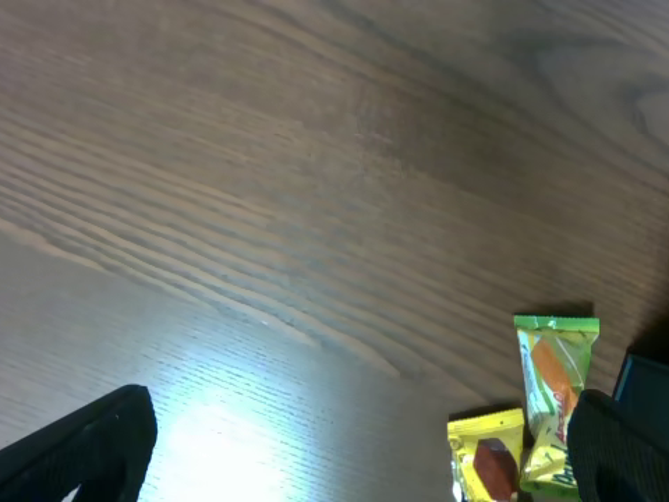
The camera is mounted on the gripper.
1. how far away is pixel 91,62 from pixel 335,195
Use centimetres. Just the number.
19.5
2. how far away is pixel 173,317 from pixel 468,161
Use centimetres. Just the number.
23.8
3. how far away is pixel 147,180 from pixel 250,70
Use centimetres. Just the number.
10.6
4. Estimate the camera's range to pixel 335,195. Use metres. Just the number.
0.323
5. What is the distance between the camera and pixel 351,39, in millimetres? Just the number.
324
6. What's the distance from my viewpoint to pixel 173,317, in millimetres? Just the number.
323
